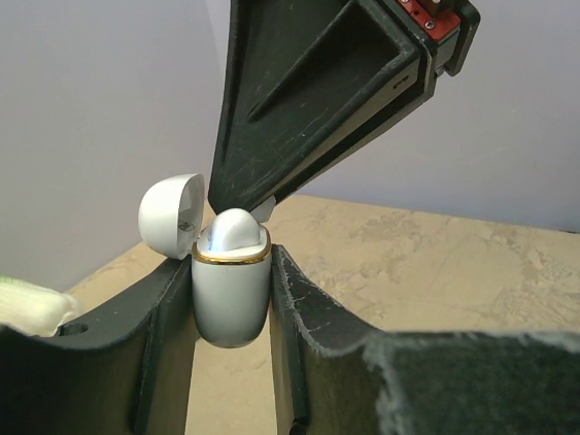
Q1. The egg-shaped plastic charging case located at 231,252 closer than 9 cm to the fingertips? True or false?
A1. true

